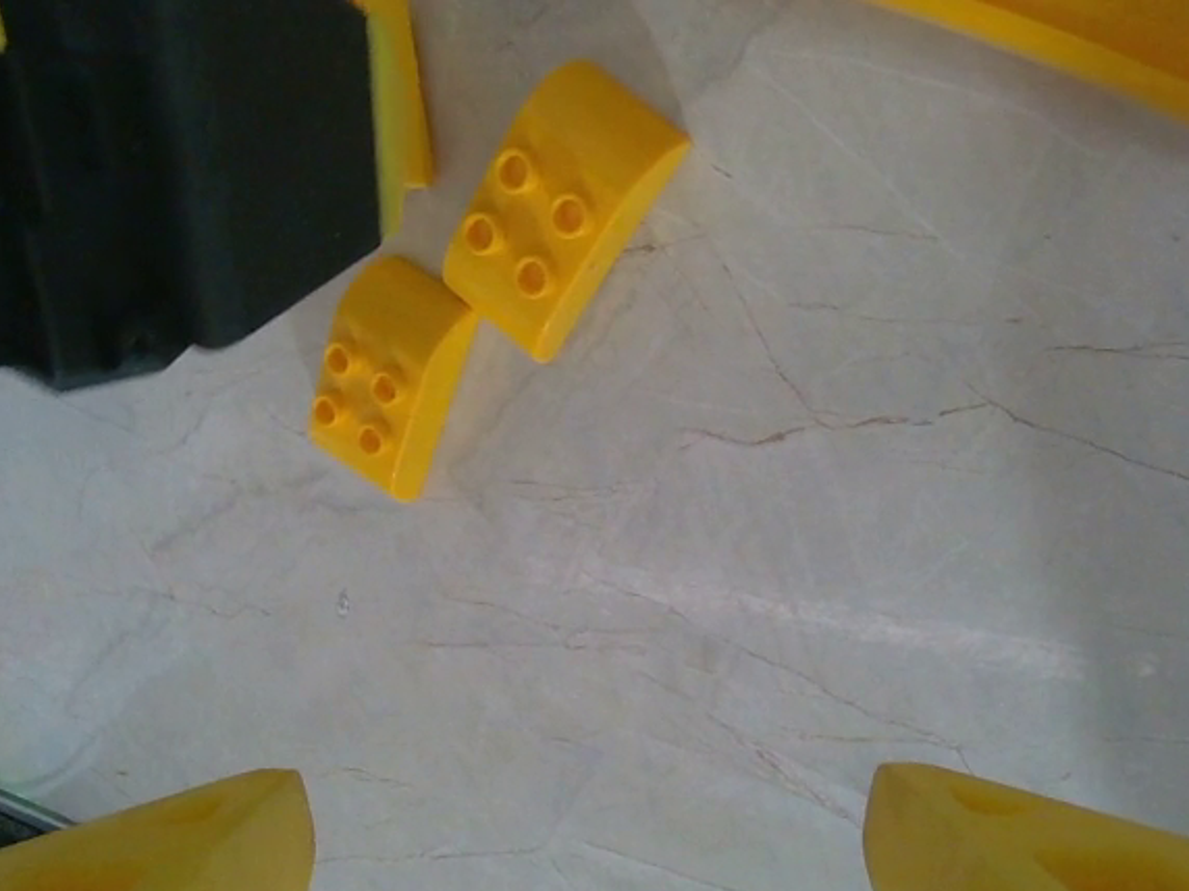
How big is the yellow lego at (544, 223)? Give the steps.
Physical size ≈ 6.0 cm
Opposite edges: (484, 316), (629, 93)
Apparent size = √((629 − 484)² + (316 − 93)²) = 266 px
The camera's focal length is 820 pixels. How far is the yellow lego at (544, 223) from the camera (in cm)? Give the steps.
Depth = focal length × physical size ÷ apparent size = 820 × 6.0 ÷ 266 = 18.5 cm
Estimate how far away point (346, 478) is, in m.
0.26
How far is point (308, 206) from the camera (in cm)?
12.9
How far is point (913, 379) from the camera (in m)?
0.18
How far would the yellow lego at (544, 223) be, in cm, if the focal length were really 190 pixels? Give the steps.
Depth = focal length × physical size ÷ apparent size = 190 × 6.0 ÷ 266 = 4.3 cm
